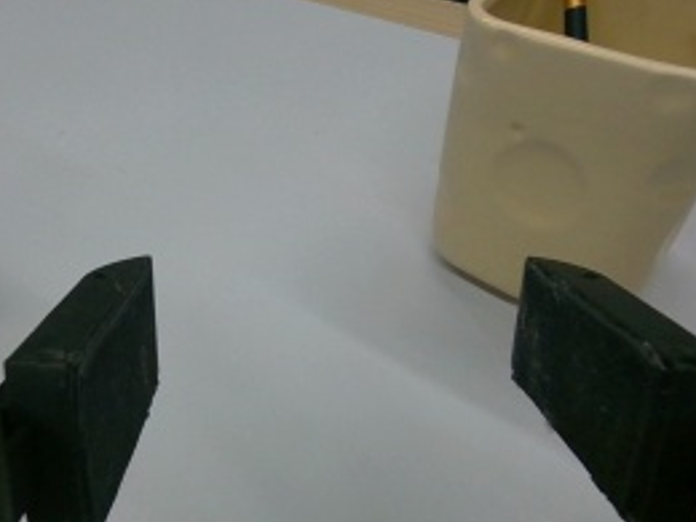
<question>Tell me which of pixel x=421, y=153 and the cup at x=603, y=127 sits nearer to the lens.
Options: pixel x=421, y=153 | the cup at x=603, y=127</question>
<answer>the cup at x=603, y=127</answer>
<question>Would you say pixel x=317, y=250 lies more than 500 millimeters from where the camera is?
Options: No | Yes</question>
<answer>No</answer>
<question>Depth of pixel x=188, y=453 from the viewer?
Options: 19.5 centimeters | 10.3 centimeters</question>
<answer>19.5 centimeters</answer>
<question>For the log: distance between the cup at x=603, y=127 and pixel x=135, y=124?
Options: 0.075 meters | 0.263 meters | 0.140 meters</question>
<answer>0.263 meters</answer>
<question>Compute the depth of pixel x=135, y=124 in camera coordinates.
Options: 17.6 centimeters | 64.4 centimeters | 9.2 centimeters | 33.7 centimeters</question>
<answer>33.7 centimeters</answer>
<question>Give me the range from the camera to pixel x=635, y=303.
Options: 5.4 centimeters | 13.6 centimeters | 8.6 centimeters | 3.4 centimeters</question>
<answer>8.6 centimeters</answer>
